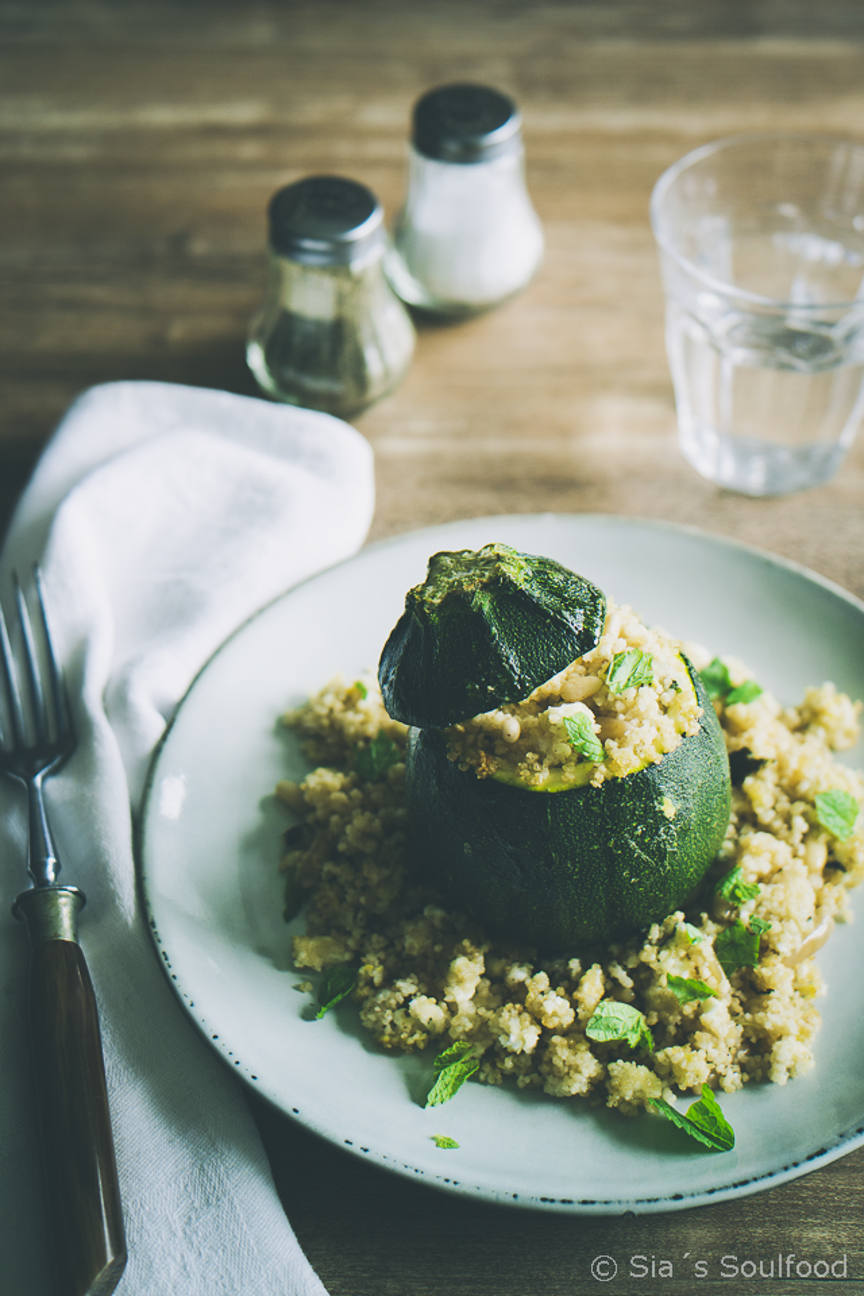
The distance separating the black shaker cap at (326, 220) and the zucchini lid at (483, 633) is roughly 21 centimetres.
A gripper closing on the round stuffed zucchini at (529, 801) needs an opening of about 8 centimetres.
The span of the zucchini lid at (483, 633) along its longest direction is 6 centimetres.
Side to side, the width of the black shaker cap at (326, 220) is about 4 centimetres.
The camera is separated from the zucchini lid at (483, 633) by 41 centimetres.
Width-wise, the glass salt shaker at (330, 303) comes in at 5 centimetres.
